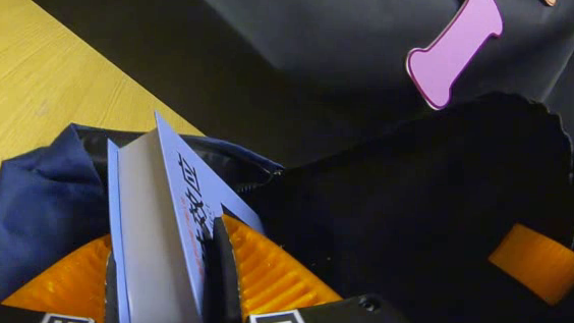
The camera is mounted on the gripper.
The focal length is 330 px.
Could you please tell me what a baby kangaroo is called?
A joey.
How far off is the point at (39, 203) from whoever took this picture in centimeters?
16.0
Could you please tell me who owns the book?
I'm afraid the photo can't tell me who owns the book.
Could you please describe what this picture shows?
A gripper with ribbed orange fingers is around a pale blue book with dark characters on its cover, with dark blue and black fabric or bag-like material around it and a light wooden surface in the corner.
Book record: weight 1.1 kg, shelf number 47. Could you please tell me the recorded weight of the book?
The book's recorded weight is 1.1 kg.
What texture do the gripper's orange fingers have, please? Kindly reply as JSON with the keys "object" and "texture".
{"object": "gripper fingers", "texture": "ribbed"}
